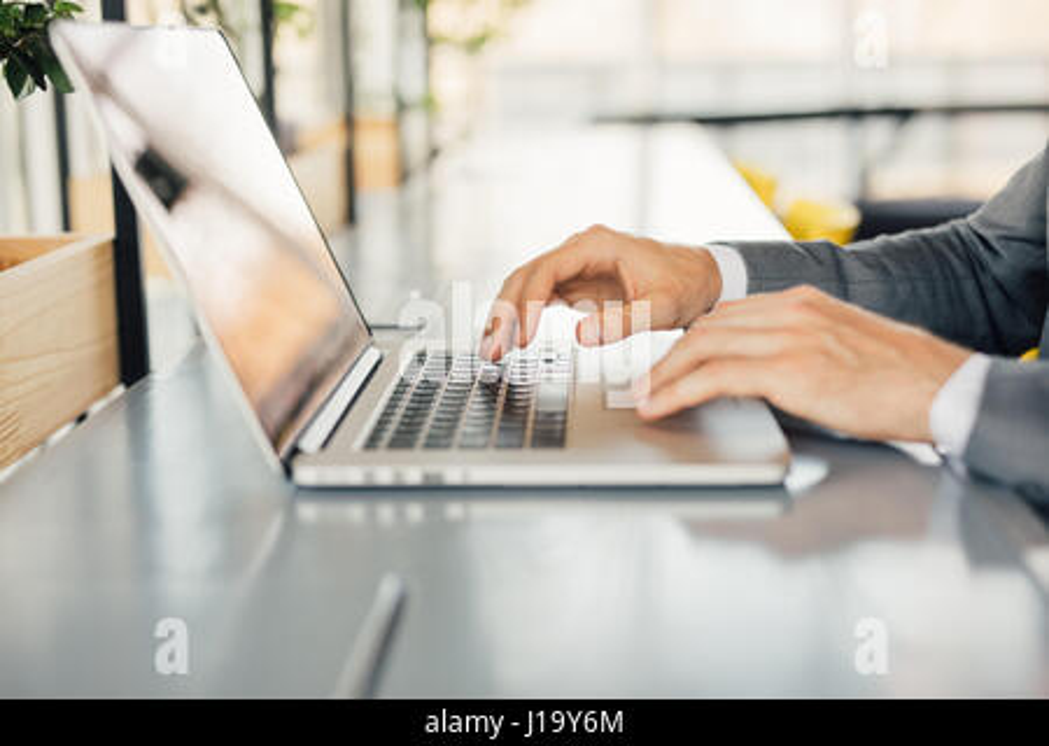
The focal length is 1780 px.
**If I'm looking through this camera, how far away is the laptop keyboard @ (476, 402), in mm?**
Looks like 962 mm.

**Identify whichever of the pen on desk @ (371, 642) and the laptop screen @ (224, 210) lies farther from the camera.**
The laptop screen is more distant.

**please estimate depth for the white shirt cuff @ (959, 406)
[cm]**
87 cm from the camera.

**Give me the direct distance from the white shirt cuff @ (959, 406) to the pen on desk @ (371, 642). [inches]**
13 in

